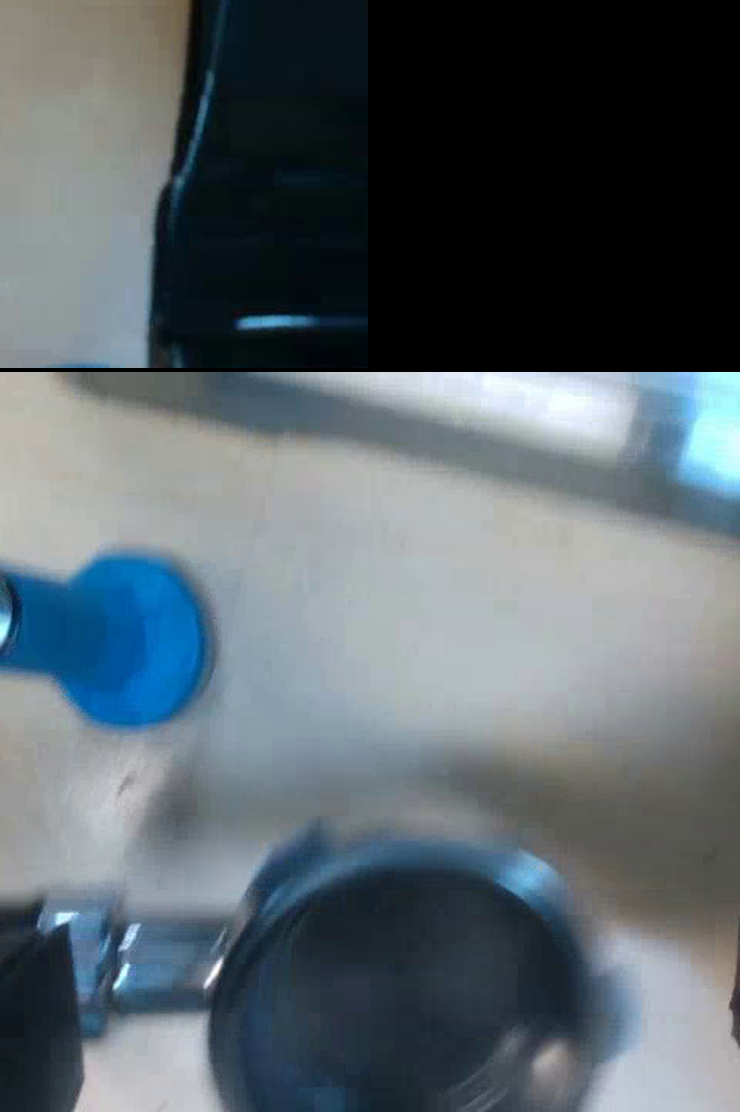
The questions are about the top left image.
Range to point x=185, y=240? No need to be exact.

roughly 10 centimeters

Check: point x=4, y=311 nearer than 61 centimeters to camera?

yes

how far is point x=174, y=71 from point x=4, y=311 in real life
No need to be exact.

roughly 7 centimeters

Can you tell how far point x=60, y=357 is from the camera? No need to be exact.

roughly 25 centimeters

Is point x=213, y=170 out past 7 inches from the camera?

no

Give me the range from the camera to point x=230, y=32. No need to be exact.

roughly 12 centimeters

